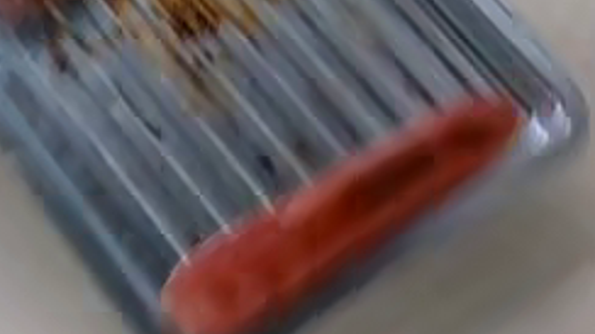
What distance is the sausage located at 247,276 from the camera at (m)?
0.205 metres
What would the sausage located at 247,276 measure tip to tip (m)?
0.100 metres
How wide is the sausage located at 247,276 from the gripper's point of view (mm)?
20 millimetres
